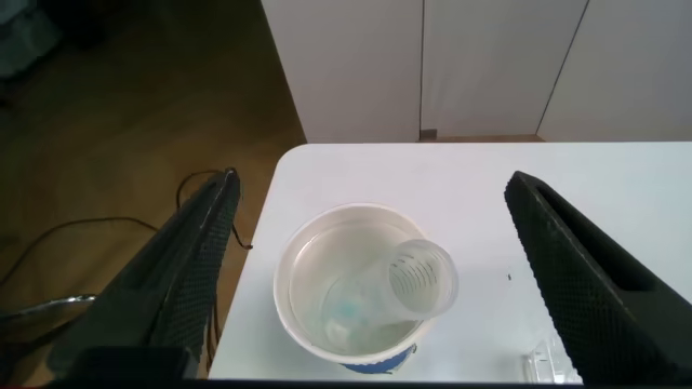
[INFO] the point at (362,65) distance from viewpoint: 980mm
[INFO] shallower of the point at (639,276) and the point at (357,115): The point at (639,276)
[INFO] the point at (414,84) or the point at (468,202) in front: The point at (468,202)
[INFO] greater camera distance (the point at (494,148), the point at (364,91)): The point at (364,91)
